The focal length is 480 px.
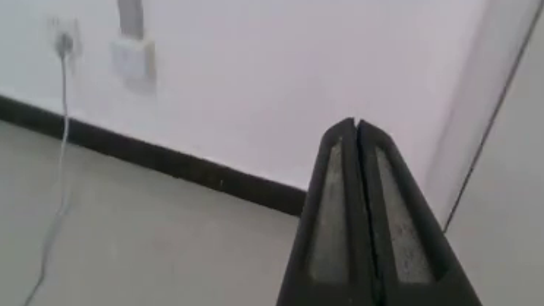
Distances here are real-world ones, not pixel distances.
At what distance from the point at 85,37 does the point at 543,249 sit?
0.773 meters

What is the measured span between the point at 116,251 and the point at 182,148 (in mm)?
215

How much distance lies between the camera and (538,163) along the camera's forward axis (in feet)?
1.355

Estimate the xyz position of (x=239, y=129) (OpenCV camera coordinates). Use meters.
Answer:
(-0.056, -0.041, 0.837)

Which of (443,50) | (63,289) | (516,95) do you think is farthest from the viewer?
(63,289)

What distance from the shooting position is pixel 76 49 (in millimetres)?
870

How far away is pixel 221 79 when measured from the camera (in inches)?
31.33

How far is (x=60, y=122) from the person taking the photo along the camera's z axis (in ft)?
3.206

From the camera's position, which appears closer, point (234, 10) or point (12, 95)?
point (234, 10)

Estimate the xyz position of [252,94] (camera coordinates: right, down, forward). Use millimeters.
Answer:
(-31, -96, 788)

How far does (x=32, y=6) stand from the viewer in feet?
2.804

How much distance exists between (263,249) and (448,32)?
466 millimetres

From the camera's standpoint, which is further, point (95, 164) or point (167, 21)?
point (95, 164)

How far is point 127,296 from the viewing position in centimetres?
77.9

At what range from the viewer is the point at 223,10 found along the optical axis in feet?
2.387

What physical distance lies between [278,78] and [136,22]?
246mm

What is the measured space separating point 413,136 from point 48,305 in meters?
0.625

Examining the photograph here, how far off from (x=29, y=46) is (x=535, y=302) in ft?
3.007

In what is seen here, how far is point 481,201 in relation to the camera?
1.505 feet

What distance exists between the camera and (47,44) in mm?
889

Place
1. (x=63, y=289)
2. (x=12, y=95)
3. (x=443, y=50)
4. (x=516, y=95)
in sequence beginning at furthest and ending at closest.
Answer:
1. (x=12, y=95)
2. (x=63, y=289)
3. (x=443, y=50)
4. (x=516, y=95)

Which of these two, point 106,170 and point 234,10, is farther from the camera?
point 106,170

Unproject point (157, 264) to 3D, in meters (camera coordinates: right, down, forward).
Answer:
(-0.192, 0.187, 0.816)
